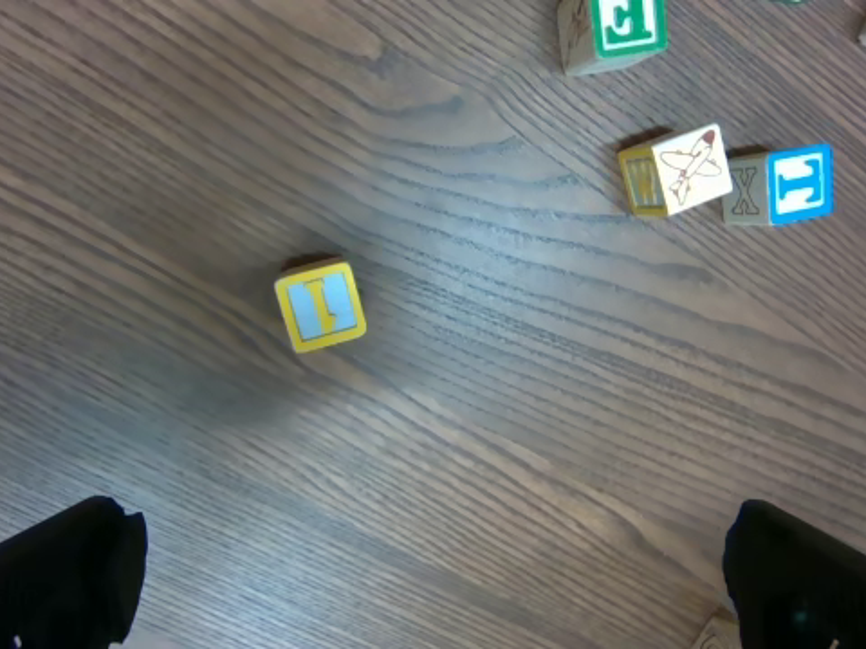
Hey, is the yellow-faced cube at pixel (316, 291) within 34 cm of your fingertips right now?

yes

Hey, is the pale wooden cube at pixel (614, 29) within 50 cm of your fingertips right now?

yes

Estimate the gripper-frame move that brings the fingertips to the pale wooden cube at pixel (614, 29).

right: 7.7 cm / up: 7.6 cm / forward: 17.9 cm

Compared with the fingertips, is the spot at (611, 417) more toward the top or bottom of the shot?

top

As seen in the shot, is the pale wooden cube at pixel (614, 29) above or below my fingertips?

above

